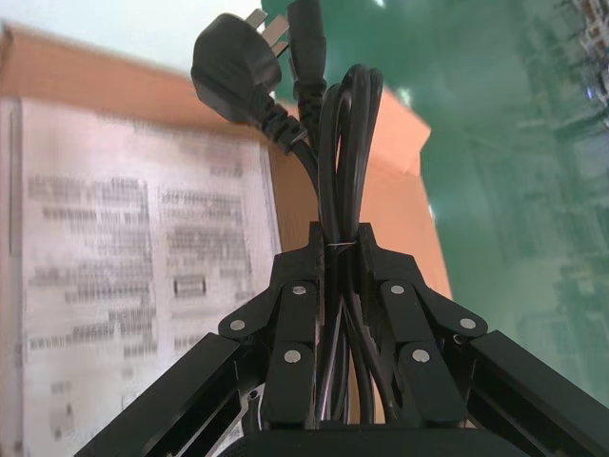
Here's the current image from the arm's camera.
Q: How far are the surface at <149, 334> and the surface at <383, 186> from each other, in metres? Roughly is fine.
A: 0.23 m
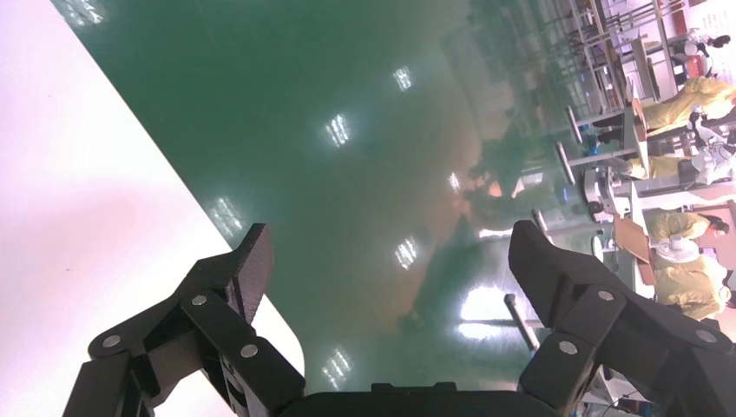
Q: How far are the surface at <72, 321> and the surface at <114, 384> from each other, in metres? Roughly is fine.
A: 0.20 m
